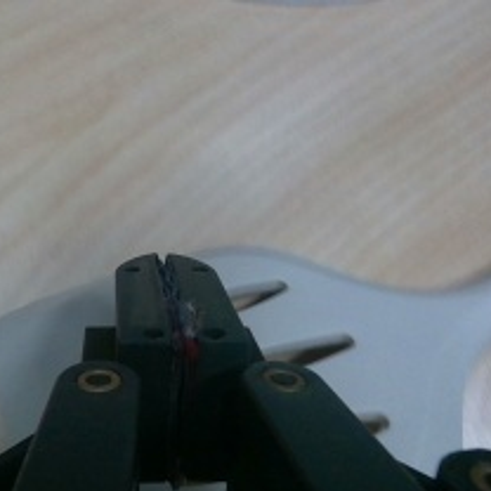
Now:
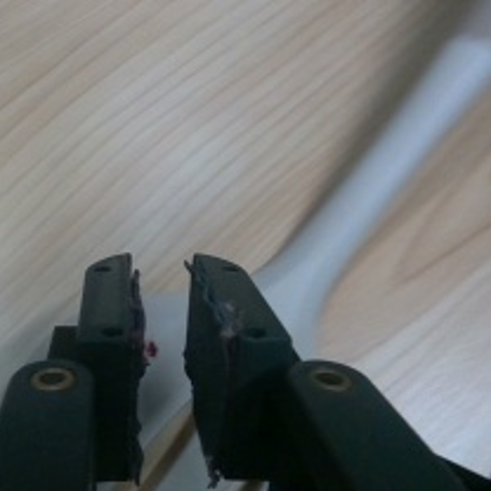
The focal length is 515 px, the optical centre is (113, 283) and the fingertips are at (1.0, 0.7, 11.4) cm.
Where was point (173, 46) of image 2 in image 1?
[349, 65]
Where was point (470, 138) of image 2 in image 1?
out of view
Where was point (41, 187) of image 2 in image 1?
[214, 195]
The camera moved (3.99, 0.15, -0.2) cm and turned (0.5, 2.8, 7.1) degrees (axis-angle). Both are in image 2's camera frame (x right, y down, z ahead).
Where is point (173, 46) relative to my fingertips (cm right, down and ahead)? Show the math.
In image 1: (349, 65)
Lens distortion: small
Without the rotation = (349, 65) rotated by (-0.5, -2.8, -7.1) degrees = (291, 49)
Parallax in x = 291 − 173 = 118 px
Pixels from centre = 291 − 113 = 178 px
Depth = (focal length × move right − pixels from centre × move ahead) / parallax = (515 × 3.99 − 178 × (-0.2)) / 118 = (2054.85 − (-35.6)) / 118 = 2090.45 / 118 = 17.7 cm
Right of the camera = (x − centre x) × depth / focal length = (173 − 113) × 17.7 / 515 = 2.1 cm
Down from the camera = (y − centre y) × depth / focal length = (46 − 283) × 17.7 / 515 = -8.1 cm
From the fingertips = (right, down, depth) − fingertips = (2.1, -8.1, 17.7) − (1.0, 0.7, 11.4) = (1.1, -8.8, 6.3) cm
Between the fingers? no
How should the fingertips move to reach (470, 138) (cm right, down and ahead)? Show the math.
In image 1: out of view, so can't triangulate
Depth ≈ 15.8 cm
Right of the camera ≈ 11.1 cm
Down from the camera ≈ -4.5 cm
From the fingertips = (right, down, depth) − fingertips = (11.1, -4.5, 15.8) − (1.0, 0.7, 11.4) = (10.1, -5.2, 4.4) cm
Between the fingers? no
